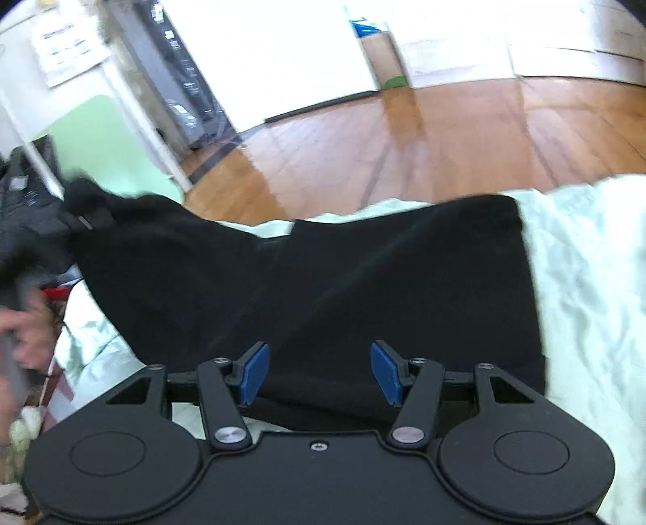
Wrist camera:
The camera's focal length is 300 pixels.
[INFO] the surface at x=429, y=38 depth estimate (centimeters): 82
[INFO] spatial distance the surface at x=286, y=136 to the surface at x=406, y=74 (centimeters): 58
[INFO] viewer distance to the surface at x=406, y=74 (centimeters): 100
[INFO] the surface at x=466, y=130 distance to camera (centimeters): 59
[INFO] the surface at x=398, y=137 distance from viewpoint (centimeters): 69
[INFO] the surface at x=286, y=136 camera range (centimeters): 115
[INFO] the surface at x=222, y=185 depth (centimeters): 102
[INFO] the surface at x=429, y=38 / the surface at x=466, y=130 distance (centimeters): 63
